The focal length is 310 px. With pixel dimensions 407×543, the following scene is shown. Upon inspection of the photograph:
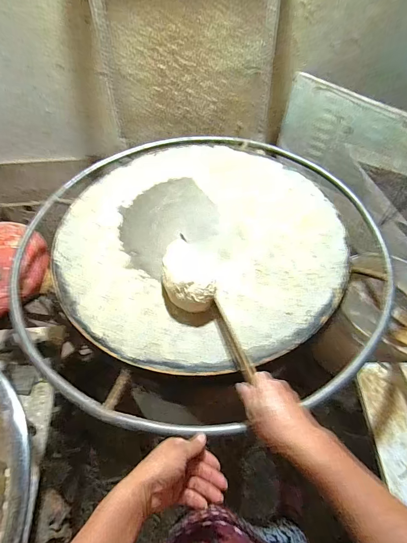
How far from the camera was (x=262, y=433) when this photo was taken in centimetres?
39.3

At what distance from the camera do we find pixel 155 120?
3.338ft

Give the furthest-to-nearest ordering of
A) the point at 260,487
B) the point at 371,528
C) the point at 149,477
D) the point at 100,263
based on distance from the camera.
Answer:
the point at 260,487
the point at 100,263
the point at 149,477
the point at 371,528

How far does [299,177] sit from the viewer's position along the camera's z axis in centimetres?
81.0

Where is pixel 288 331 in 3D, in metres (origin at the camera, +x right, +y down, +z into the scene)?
(0.151, 0.106, 0.551)

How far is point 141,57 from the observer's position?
2.854 feet

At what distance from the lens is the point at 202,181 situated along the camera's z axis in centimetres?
79.3

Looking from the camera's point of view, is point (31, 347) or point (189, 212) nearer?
point (31, 347)

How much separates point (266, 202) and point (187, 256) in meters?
0.262

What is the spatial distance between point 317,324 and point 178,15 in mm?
834

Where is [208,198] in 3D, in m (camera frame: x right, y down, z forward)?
(0.012, -0.178, 0.756)

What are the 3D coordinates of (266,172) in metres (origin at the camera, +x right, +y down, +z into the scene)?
(0.165, -0.260, 0.814)

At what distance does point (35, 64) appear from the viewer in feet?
2.870

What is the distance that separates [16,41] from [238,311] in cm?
92.7

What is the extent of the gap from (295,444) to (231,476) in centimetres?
95.4

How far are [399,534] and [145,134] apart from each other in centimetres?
111.7

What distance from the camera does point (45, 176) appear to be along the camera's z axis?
1.143 meters

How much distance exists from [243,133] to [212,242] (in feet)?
1.930

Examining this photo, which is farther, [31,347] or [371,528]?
[31,347]

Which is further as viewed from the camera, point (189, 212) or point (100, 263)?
point (189, 212)

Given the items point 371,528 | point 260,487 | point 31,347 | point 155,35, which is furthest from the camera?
point 260,487

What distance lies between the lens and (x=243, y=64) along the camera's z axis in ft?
2.992

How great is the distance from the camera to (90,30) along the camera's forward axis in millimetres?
805
